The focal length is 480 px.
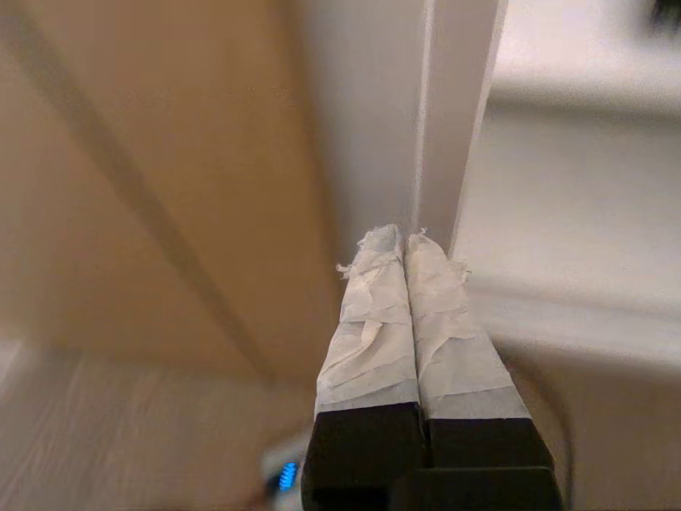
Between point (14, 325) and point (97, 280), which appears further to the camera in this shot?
point (14, 325)

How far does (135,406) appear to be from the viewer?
35.36 inches

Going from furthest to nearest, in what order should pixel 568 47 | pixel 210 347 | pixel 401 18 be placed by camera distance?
pixel 210 347 → pixel 568 47 → pixel 401 18

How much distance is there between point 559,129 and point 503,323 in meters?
0.49

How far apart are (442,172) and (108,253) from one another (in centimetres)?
38.5

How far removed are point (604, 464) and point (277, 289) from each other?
25.14 inches

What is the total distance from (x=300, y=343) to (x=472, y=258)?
15.73 inches

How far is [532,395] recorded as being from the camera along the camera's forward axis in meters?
0.82

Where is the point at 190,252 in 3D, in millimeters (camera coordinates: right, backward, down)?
(-158, -507, -4)

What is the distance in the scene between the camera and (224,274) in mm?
536

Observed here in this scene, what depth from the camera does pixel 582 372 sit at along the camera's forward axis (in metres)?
0.85

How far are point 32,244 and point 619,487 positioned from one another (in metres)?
0.93

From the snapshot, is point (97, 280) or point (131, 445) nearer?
point (97, 280)

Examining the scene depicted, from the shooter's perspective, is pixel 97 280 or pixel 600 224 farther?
pixel 600 224

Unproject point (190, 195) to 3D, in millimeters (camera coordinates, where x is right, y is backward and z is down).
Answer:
(-131, -420, -52)

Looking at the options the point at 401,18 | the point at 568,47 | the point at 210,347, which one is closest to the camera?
the point at 401,18

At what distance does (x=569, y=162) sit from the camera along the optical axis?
100.4 cm

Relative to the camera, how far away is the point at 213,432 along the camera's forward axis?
2.825 feet

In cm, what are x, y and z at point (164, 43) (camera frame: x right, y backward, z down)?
(-10.8, -29.5, -13.0)

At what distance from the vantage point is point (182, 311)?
658mm

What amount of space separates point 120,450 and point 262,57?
82.0 centimetres

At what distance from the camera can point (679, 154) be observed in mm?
988

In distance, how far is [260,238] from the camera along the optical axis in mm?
459
